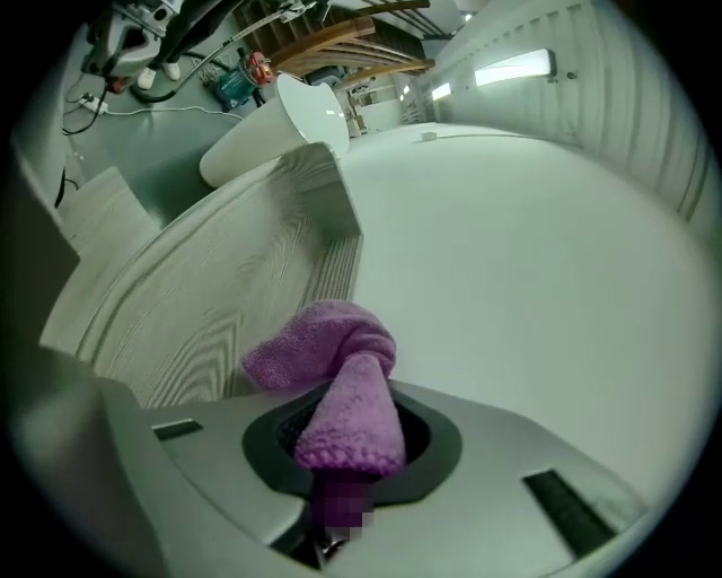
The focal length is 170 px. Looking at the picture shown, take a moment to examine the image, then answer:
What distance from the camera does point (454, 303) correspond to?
139mm

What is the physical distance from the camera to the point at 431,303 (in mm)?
147

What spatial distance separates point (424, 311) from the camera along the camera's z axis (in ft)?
0.47

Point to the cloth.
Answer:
(328,362)

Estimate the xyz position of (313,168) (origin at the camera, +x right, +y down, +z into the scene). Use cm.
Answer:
(-5.4, -13.1, 16.3)

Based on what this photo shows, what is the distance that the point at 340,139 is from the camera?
102.1 centimetres

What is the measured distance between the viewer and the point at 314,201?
195 mm

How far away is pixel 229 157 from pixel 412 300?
1191 mm

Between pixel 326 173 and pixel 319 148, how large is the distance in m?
0.03

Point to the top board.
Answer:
[214,304]

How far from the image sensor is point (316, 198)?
7.54 inches

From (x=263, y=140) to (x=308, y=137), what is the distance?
0.25 meters

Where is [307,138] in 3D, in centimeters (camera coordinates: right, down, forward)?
(-25.1, -69.0, 62.2)

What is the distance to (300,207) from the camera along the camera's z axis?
0.20 metres

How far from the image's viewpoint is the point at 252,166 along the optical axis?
30.32 inches

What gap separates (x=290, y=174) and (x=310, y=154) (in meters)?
0.04
